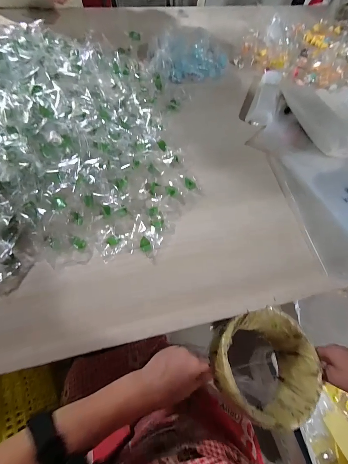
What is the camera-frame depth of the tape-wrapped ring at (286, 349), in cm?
41.7
